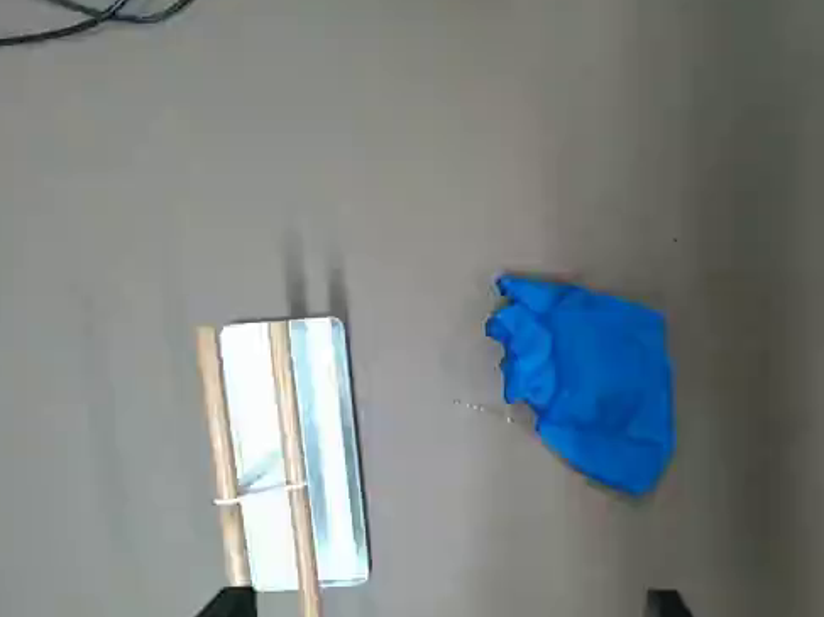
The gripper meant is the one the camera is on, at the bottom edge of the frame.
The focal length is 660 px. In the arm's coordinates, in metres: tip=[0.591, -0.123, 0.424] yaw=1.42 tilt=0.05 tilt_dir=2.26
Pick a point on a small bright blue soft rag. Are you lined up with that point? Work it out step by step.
Small bright blue soft rag: at (589, 381)
Going straight down, the gripper lands at: (474, 398)
Error right in the image ≈ 0.096 m
Error up in the image ≈ 0.018 m
Image right, in the arm's axes = (cos(yaw), sin(yaw)) = (cos(1.42), sin(1.42)) = (0.150, 0.989)
Image up, in the arm's axes = (-sin(yaw), cos(yaw)) = (-0.989, 0.150)
Move = error right · image right + error up · image up = 0.096 · (0.150, 0.989) + 0.018 · (-0.989, 0.150) = (-0.003, 0.098) m
New position = tip + move = (0.591, -0.123) + (-0.003, 0.098) = (0.588, -0.025) m
Distance to move = √((-0.003)² + 0.098²) = 0.098 m
Lined up (within 0.02 m)? 0.098 ≥ 0.02, so no
